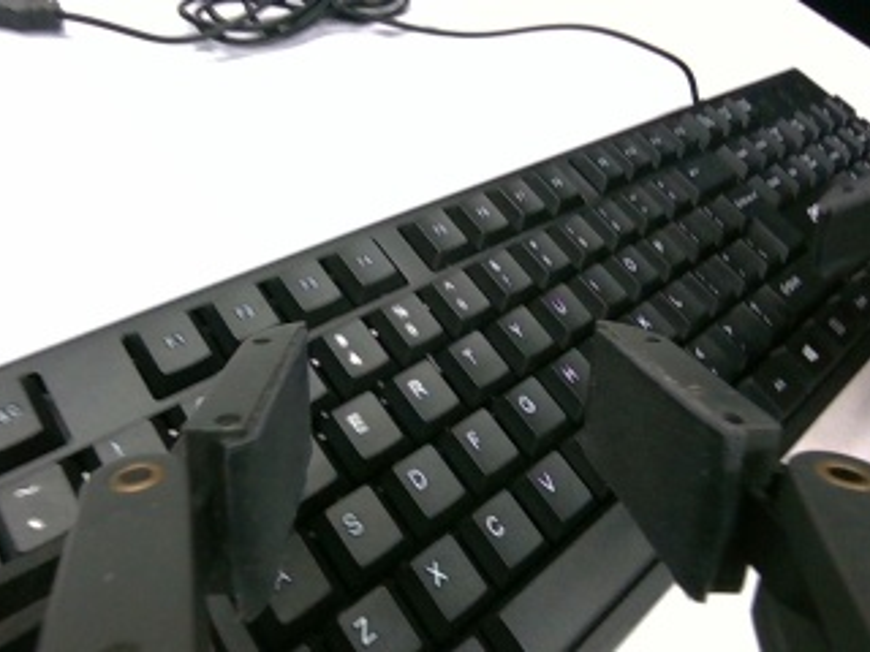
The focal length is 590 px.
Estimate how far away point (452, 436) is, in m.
0.147
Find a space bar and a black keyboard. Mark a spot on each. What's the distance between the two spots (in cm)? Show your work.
Space bar: pixel (545, 620), depth: about 13.0 cm
Black keyboard: pixel (468, 547), depth: about 13.6 cm
Difference in the image plane: about 2.1 cm
Depth difference = 13.6 - 13.0 = 0.6 cm
Distance = sqrt(difference in the image plane^2 + depth difference^2) = sqrt(2.1^2 + 0.6^2) = 2.2 cm
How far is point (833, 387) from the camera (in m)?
0.201
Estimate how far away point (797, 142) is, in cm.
28.0
